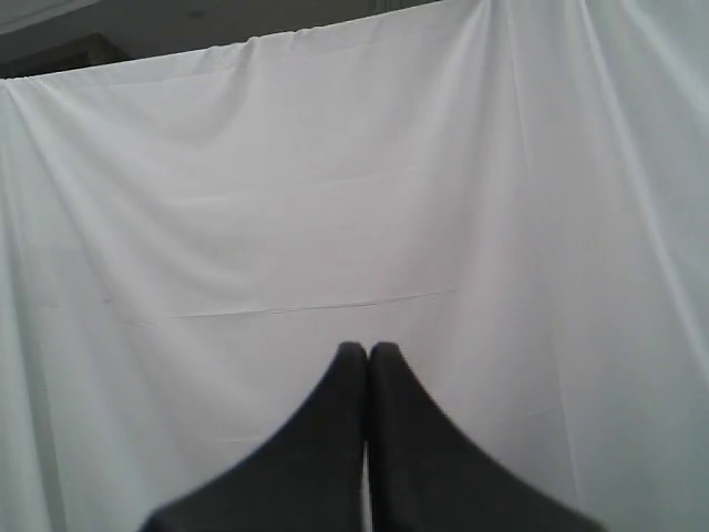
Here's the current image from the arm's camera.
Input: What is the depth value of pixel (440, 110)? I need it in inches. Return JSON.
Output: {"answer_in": 28.0}
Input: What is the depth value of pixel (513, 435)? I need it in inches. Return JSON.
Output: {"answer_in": 27.5}
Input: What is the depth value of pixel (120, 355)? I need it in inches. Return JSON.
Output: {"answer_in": 32.3}
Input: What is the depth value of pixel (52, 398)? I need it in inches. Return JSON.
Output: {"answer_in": 32.6}
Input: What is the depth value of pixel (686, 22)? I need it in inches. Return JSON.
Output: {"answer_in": 22.4}
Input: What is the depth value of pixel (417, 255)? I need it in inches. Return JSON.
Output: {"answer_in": 28.7}
